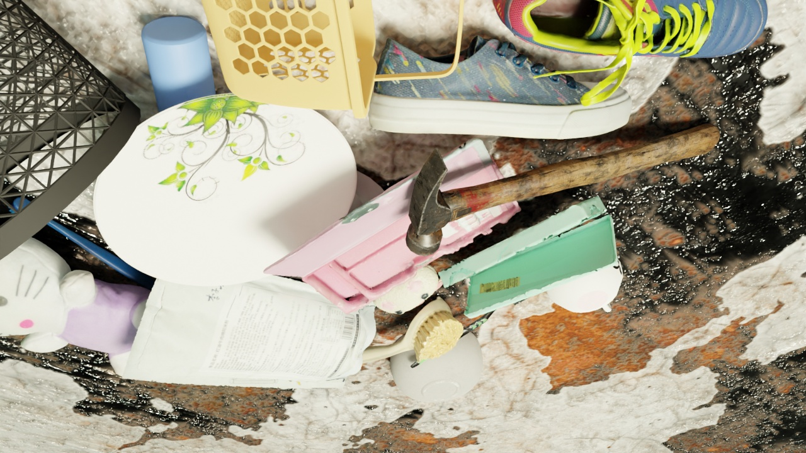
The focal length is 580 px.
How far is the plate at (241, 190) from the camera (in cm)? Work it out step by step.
Opposite edges: (93, 190), (356, 190)
Actual span ~ 24.1 cm
Span in pixels = 356 - 93 = 263 px
Depth = focal length * actual span / span in pixels = 580 * 24.1 / 263 = 53.1 cm
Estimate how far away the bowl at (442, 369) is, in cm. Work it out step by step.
Opposite edges: (396, 385), (482, 359)
Actual span ~ 12.7 cm
Span in pixels = sqrt((482 - 396)**2 + (385 - 359)**2) = 90 px
Depth = focal length * actual span / span in pixels = 580 * 12.7 / 90 = 81.8 cm
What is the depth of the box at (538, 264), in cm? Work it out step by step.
Opposite edges: (443, 286), (611, 219)
Actual span ~ 19.6 cm
Span in pixels = sqrt((611 - 443)**2 + (286 - 219)**2) = 181 px
Depth = focal length * actual span / span in pixels = 580 * 19.6 / 181 = 62.8 cm
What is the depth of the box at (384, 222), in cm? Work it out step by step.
Opposite edges: (268, 274), (486, 147)
Actual span ~ 25.3 cm
Span in pixels = sqrt((486 - 268)**2 + (274 - 147)**2) = 252 px
Depth = focal length * actual span / span in pixels = 580 * 25.3 / 252 = 58.2 cm
